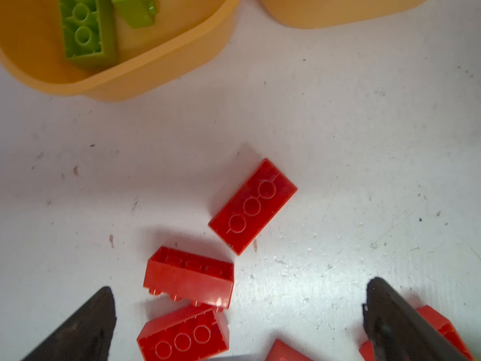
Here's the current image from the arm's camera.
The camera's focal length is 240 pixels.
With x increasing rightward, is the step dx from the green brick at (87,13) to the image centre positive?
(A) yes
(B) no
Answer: A
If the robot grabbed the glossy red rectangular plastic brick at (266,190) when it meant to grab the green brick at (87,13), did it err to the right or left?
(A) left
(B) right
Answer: B
